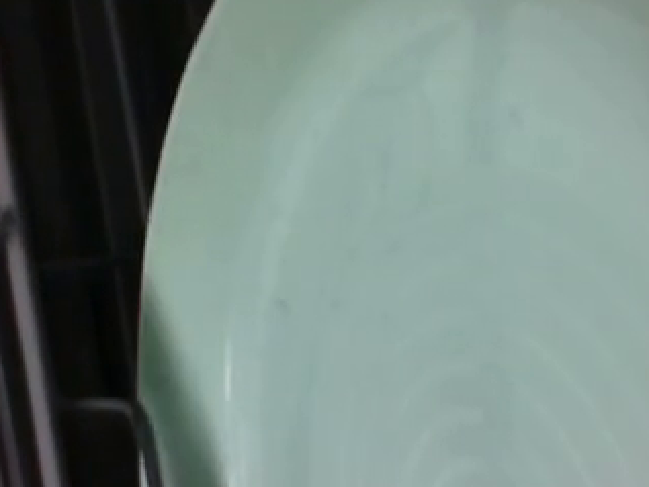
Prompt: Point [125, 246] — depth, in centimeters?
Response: Approximately 30.8 centimeters

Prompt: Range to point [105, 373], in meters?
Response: Approximately 0.304 meters

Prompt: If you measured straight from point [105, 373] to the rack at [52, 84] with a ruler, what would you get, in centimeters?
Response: Approximately 7.1 centimeters

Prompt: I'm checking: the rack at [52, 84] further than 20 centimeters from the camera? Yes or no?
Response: Yes

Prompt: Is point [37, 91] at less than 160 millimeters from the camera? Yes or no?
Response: No

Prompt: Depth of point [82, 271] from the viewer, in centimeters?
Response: Approximately 30.3 centimeters

